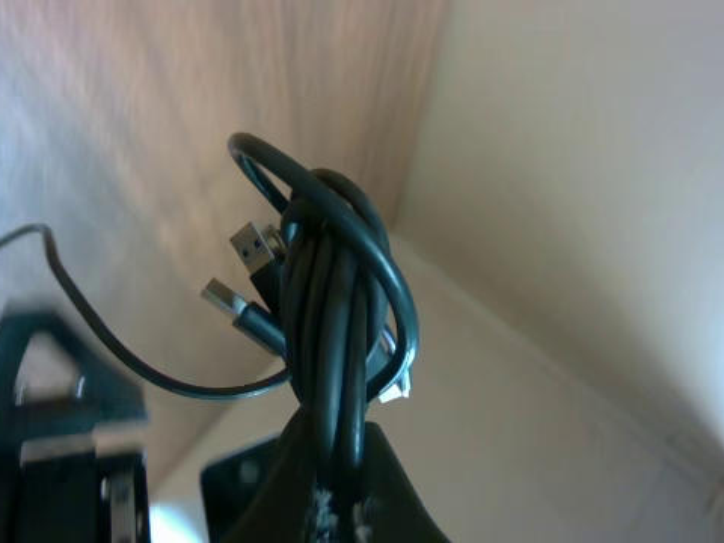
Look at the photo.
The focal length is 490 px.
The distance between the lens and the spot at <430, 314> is 36.9 inches.
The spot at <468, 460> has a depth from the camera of 33.2 inches.
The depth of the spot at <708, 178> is 18.9 inches.
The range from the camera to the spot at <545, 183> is 24.6 inches.
